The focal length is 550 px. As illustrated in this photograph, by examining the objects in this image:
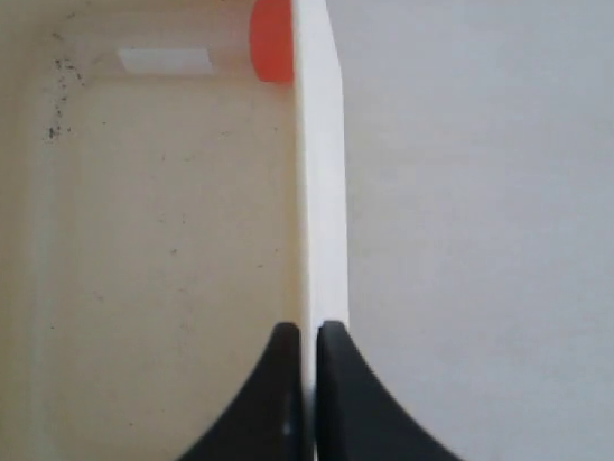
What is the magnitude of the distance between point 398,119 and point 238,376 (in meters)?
0.148

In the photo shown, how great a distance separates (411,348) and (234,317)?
0.333 ft

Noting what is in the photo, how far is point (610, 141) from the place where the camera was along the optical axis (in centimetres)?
26.0

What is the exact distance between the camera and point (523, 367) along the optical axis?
0.893 ft

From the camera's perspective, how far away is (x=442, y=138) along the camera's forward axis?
0.909 feet

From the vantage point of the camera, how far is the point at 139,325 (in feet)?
0.780

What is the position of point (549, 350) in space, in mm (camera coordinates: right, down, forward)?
(116, 57, 269)

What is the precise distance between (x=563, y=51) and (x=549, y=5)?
0.075 ft

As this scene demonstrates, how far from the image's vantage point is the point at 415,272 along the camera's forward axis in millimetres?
282

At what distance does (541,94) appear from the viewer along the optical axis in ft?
0.872

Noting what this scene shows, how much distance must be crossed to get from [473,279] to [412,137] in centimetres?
7.7

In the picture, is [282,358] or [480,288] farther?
[480,288]

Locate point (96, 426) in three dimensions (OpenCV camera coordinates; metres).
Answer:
(-0.090, 0.084, 0.240)

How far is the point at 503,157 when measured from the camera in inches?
10.66

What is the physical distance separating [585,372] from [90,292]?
23.1 cm

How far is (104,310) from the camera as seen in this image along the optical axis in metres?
0.241

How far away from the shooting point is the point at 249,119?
0.232m

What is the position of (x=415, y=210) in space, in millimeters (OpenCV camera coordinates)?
(55, -10, 281)

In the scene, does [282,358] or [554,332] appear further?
[554,332]

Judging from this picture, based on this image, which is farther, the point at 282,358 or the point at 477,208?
the point at 477,208

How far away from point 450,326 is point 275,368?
20.2cm
